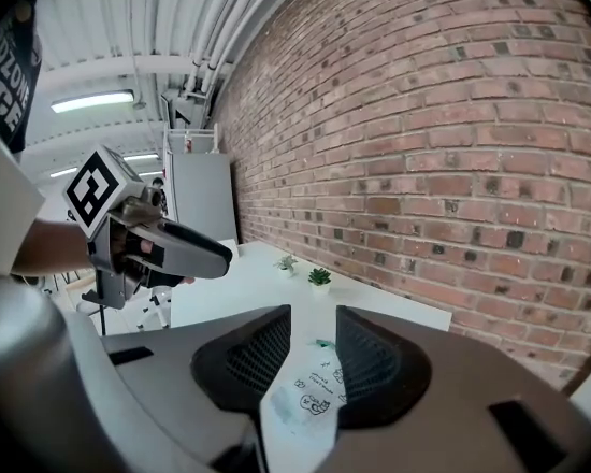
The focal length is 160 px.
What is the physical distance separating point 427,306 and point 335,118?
706mm

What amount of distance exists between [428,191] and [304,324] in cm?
47.7

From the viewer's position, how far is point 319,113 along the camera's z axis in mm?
552

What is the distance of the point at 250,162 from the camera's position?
3.848ft

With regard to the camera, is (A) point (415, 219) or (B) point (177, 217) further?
(B) point (177, 217)

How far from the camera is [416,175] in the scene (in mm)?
344

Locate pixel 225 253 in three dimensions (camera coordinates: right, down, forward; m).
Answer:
(-0.083, 0.020, 0.185)

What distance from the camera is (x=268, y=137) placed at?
0.90 meters

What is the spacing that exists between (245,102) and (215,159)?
56.3cm

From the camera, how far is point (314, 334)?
363 millimetres

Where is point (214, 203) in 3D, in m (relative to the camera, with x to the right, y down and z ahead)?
(-0.738, -0.289, 1.382)

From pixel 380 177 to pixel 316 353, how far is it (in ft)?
1.63

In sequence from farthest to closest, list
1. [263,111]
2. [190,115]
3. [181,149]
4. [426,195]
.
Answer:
[190,115] > [181,149] > [263,111] > [426,195]

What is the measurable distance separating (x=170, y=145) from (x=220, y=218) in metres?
1.19

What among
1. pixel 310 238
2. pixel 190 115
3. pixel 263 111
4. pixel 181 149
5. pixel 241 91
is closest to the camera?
pixel 310 238

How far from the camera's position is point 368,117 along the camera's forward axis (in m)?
0.41

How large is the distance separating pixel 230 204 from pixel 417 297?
1536 mm

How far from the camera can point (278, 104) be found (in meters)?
0.75

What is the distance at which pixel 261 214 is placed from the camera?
1.17 metres

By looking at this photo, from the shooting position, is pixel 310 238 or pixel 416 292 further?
pixel 310 238

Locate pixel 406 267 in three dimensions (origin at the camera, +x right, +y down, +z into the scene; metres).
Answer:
(0.332, 0.096, 0.418)

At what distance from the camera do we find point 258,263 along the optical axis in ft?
2.71

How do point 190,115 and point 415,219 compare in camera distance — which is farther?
point 190,115
